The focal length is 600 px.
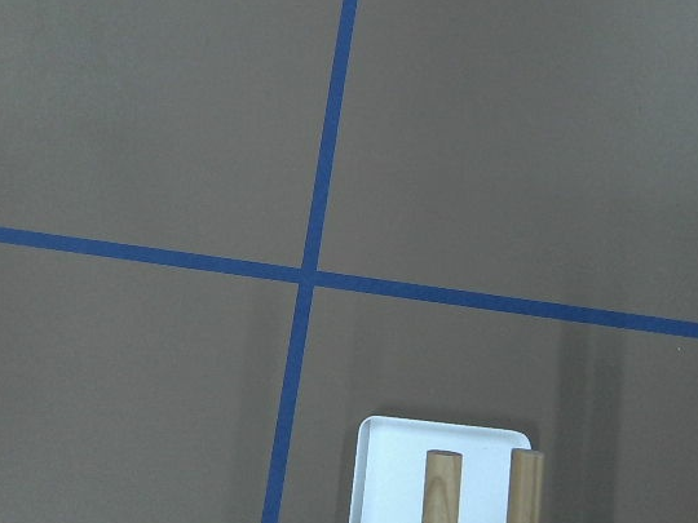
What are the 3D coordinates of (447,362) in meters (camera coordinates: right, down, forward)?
(0.063, 0.064, 0.383)

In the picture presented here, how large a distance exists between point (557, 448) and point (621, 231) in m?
0.147

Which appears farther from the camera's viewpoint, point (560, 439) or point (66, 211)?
point (66, 211)

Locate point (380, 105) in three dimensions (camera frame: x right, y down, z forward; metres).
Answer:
(0.022, -0.107, 0.411)

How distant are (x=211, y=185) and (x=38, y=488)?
8.56 inches

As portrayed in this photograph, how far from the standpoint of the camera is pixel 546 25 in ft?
1.369

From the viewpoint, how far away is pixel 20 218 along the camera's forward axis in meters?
0.403

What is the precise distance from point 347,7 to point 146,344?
10.52 inches

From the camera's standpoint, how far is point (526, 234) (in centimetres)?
39.5

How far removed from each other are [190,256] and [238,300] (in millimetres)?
43

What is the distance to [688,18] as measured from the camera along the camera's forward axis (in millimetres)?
416

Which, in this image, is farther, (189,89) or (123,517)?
(189,89)

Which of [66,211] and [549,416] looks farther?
[66,211]

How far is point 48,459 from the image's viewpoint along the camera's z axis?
0.379 m

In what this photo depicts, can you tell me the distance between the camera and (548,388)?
37.9 cm

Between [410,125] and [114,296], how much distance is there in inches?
8.88

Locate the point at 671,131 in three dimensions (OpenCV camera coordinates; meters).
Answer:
(0.220, -0.089, 0.403)

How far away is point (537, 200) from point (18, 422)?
362 mm

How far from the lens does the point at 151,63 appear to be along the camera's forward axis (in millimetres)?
419

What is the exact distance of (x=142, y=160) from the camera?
1.338ft

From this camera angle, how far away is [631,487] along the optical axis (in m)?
0.369
